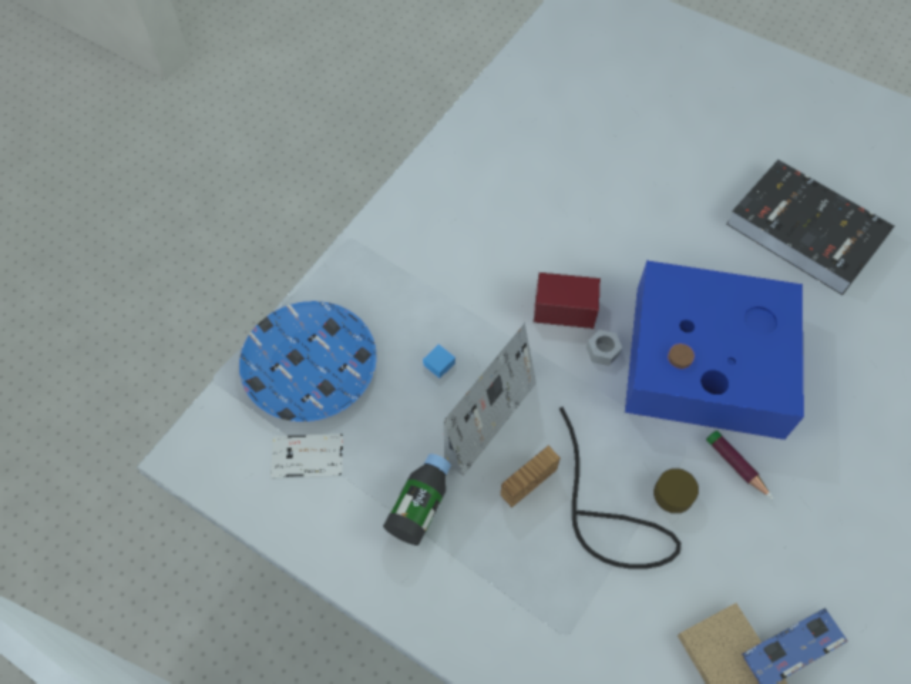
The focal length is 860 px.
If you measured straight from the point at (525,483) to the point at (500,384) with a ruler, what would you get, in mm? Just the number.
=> 119
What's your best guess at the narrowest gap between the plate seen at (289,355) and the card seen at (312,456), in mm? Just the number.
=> 19
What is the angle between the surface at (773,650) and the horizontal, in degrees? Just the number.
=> 10
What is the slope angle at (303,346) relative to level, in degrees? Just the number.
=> 0
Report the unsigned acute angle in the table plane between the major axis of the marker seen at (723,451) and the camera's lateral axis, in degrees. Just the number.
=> 54
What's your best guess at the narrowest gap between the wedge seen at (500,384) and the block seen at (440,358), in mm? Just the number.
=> 71
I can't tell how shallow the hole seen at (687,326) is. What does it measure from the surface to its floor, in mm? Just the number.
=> 24
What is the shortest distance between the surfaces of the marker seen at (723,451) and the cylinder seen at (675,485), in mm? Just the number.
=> 53
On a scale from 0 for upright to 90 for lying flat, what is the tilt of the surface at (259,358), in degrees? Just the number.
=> 67
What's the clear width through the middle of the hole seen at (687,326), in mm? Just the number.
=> 19
